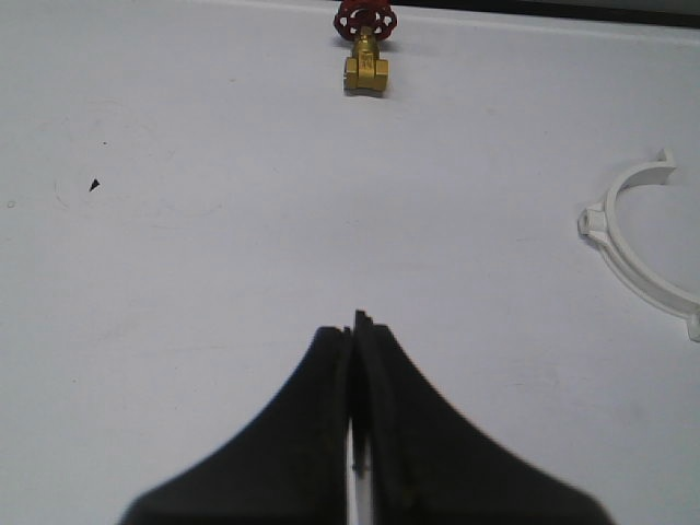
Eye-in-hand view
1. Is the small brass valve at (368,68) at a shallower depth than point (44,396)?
No.
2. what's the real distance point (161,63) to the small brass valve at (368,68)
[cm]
16.9 centimetres.
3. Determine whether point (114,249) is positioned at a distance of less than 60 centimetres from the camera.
Yes.
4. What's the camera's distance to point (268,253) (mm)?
354 millimetres.
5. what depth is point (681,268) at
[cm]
37.8 centimetres.
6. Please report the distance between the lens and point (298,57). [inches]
18.2 inches.
